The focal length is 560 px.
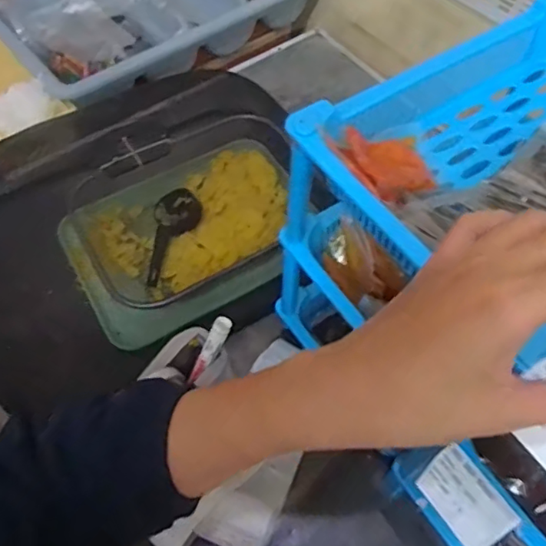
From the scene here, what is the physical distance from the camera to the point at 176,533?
505 mm

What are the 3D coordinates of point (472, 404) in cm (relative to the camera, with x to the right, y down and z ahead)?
(7.4, 4.8, 20.9)

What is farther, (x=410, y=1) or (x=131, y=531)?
(x=410, y=1)

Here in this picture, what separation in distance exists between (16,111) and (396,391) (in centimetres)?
71.4

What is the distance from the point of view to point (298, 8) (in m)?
0.947

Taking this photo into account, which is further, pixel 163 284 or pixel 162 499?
pixel 163 284

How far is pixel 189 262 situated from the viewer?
660 millimetres

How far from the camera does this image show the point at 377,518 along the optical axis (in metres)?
0.550

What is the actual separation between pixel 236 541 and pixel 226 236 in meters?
0.325

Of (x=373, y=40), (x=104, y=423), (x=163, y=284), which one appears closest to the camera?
(x=104, y=423)

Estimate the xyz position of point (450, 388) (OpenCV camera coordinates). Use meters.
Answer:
(0.065, 0.042, 0.209)

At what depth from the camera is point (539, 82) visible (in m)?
0.482

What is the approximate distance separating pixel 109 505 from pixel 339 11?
2.828 ft

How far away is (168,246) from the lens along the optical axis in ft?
2.201

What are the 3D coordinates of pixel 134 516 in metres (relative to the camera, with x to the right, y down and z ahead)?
(-0.079, 0.137, 0.320)

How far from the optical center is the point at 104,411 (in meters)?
0.300

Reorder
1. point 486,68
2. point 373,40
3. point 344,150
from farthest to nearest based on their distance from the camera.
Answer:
point 373,40 → point 486,68 → point 344,150

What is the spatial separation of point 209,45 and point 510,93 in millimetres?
543

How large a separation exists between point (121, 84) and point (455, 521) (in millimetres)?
687

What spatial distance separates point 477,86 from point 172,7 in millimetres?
572

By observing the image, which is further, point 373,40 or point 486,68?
point 373,40

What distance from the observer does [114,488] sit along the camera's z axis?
0.312 meters

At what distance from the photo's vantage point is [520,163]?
402 mm
